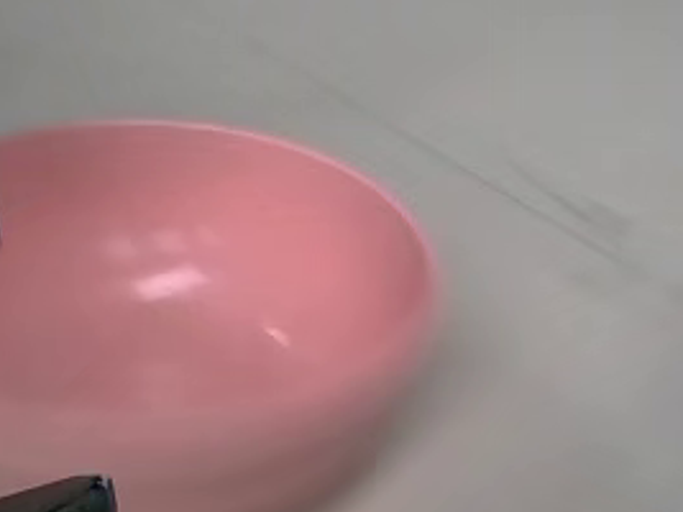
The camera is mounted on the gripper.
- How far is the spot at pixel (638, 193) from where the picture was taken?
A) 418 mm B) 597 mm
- A)
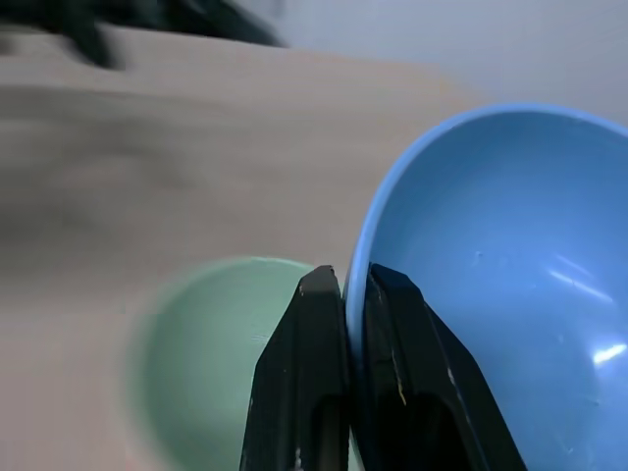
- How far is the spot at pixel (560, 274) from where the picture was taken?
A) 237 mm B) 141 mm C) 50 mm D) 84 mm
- B)
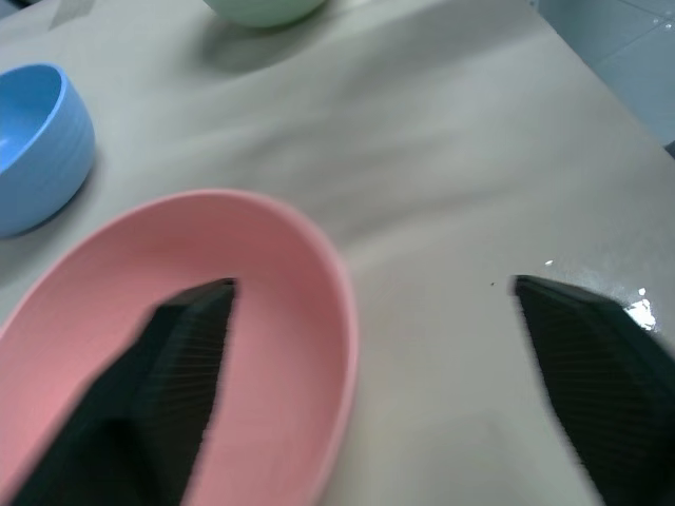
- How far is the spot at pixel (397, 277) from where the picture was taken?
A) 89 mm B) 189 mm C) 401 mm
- B)
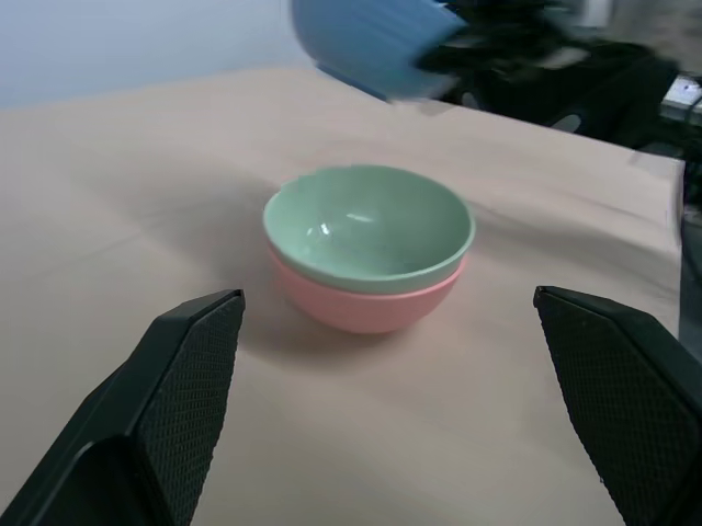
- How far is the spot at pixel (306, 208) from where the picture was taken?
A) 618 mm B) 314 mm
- B)
